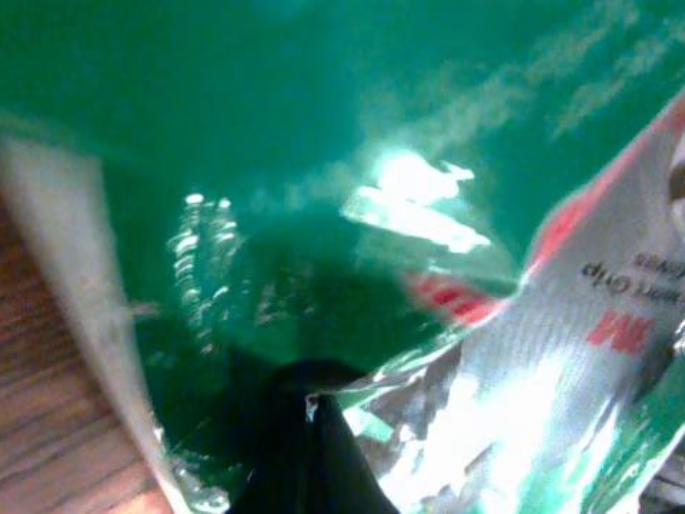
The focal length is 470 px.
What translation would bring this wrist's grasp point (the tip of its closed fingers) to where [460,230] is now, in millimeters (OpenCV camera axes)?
(35, -40, 18)

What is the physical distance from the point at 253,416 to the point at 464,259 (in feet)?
0.203

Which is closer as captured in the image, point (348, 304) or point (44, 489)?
point (44, 489)

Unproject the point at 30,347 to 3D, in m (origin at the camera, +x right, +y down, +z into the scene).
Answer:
(-0.044, 0.013, 0.062)

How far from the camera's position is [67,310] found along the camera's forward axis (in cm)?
6.6

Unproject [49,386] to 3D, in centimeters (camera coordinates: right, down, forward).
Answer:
(-4.3, 1.9, 6.6)

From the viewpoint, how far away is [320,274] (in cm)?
9.3

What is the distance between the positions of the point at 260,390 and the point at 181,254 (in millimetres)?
32

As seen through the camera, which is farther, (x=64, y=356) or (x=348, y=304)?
(x=348, y=304)

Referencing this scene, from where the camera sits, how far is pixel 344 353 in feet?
0.332

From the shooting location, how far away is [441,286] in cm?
11.2

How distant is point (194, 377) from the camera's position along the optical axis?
3.31 inches

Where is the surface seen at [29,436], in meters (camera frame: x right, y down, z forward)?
(-0.047, 0.027, 0.065)

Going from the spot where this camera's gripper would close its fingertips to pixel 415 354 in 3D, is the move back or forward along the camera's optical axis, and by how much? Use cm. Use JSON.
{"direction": "forward", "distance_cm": 1.8}

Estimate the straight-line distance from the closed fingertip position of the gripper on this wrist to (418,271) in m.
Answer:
0.041

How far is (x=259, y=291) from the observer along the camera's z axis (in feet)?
0.285

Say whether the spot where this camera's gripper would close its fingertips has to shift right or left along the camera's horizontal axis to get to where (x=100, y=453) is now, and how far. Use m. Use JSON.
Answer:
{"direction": "left", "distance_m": 0.034}

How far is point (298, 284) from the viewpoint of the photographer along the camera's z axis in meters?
0.091

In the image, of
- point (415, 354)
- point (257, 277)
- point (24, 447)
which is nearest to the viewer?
point (24, 447)

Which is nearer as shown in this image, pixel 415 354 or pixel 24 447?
pixel 24 447

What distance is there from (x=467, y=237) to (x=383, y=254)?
2.7cm

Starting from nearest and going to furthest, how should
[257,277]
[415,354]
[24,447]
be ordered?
[24,447] < [257,277] < [415,354]

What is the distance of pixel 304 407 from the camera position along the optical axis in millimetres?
87

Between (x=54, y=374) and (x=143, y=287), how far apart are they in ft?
0.060

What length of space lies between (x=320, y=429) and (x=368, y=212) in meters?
0.043

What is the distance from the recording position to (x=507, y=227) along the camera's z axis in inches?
4.84
